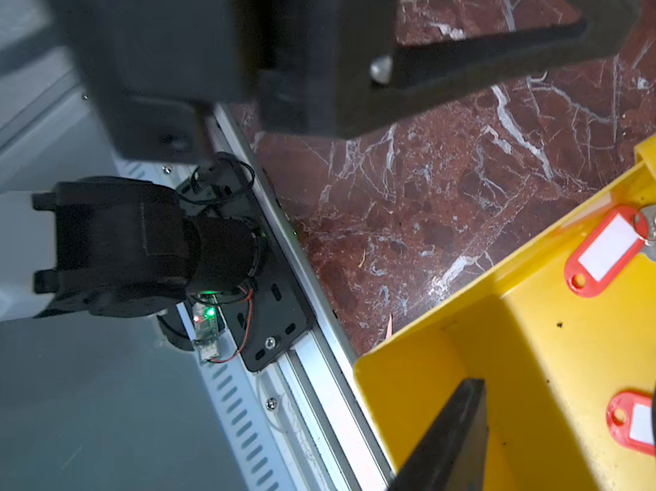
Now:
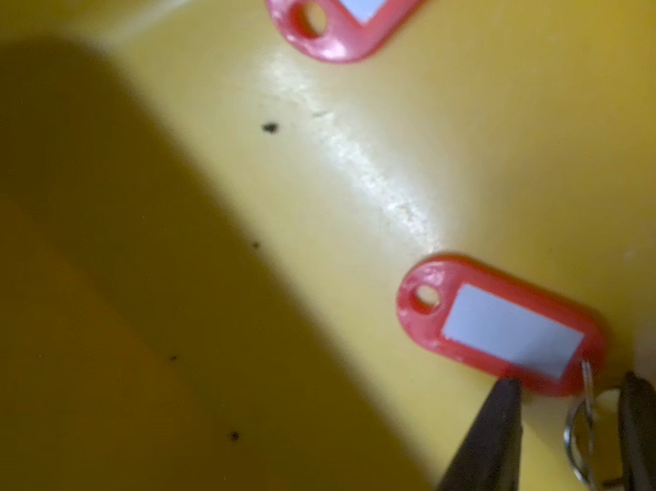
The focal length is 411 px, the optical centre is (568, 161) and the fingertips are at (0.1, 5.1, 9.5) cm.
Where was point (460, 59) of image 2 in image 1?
[635, 294]
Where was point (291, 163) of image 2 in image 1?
[566, 341]
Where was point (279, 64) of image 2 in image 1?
[566, 299]
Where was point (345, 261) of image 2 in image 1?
[585, 391]
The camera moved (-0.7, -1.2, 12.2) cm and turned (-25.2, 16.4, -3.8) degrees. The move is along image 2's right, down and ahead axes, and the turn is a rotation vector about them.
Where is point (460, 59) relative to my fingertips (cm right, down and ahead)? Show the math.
Match in image 1: (635, 294)
Lens distortion: small
Corrected for the turn = (635, 294) rotated by (25.2, -16.4, 3.8) degrees = (512, 107)
Disparity in x = 512 - 460 = 52 px
Pixels from centre = 512 - 568 = -56 px
Depth = (focal length * move right - pixels from centre * move ahead) / disparity = (411 * (-0.7) - (-56) * 12.2) / 52 = (-287.7 - (-683.2)) / 52 = 395.5 / 52 = 7.6 cm
Right of the camera = (x - centre x) * depth / focal length = (460 - 568) * 7.6 / 411 = -2.0 cm
Down from the camera = (y - centre y) * depth / focal length = (59 - 161) * 7.6 / 411 = -1.9 cm
From the fingertips = (right, down, depth) - fingertips = (-2.0, -1.9, 7.6) - (0.1, 5.1, 9.5) = (-2.1, -7.0, -1.9) cm
Between the fingers? no
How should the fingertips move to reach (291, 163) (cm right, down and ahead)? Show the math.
Match in image 1: (566, 341)
Lens distortion: small
Corrected for the turn = (566, 341) rotated by (25.2, -16.4, 3.8) degrees = (443, 148)
Disparity in x = 443 - 291 = 152 px
Pixels from centre = 443 - 568 = -125 px
Depth = (focal length * move right - pixels from centre * move ahead) / disparity = (411 * (-0.7) - (-125) * 12.2) / 152 = (-287.7 - (-1525)) / 152 = 1237.3 / 152 = 8.1 cm
Right of the camera = (x - centre x) * depth / focal length = (291 - 568) * 8.1 / 411 = -5.5 cm
Down from the camera = (y - centre y) * depth / focal length = (163 - 161) * 8.1 / 411 = 0.0 cm
From the fingertips = (right, down, depth) - fingertips = (-5.5, 0.0, 8.1) - (0.1, 5.1, 9.5) = (-5.6, -5.1, -1.4) cm
Between the fingers? no
